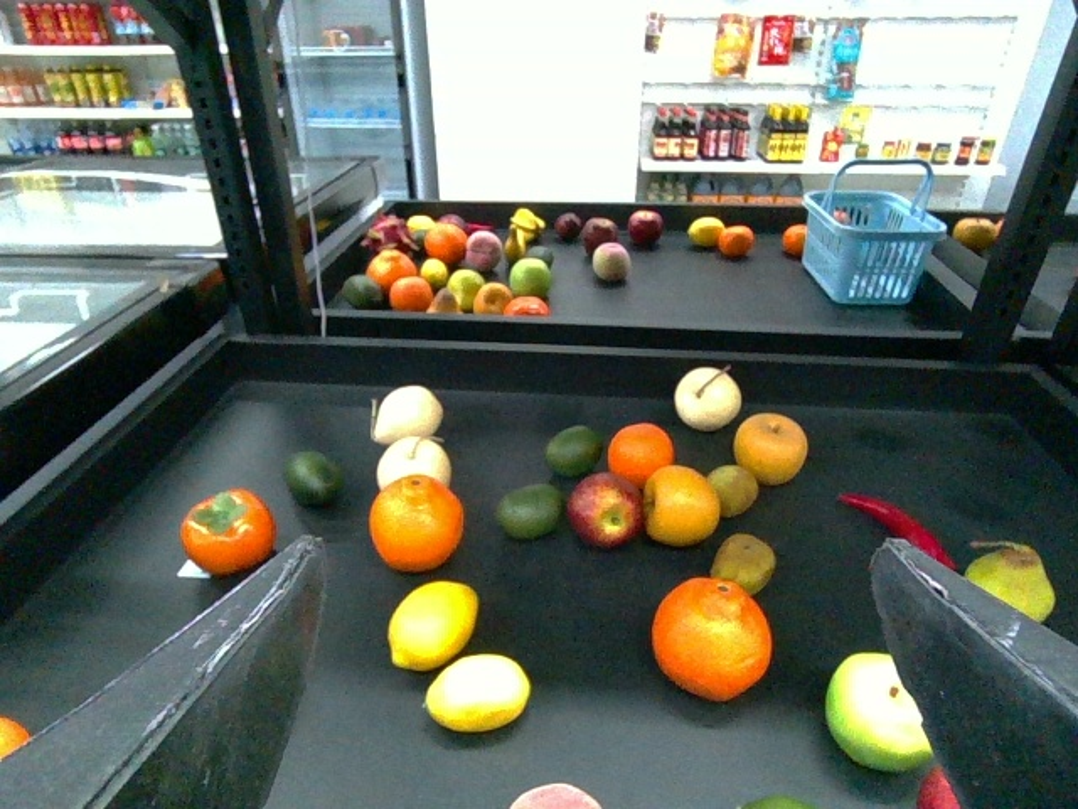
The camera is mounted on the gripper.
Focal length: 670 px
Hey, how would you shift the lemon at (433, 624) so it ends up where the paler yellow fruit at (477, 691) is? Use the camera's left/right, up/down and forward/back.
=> Right 4.4 centimeters, then down 3.9 centimeters, then back 5.2 centimeters.
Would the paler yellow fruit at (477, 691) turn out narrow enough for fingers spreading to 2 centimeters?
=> No.
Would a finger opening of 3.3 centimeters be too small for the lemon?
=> Yes.
